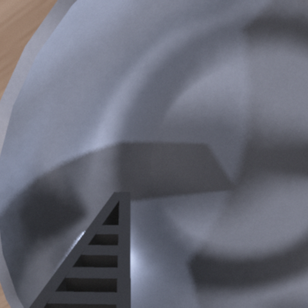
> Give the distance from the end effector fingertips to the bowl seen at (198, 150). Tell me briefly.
About 2.6 cm.
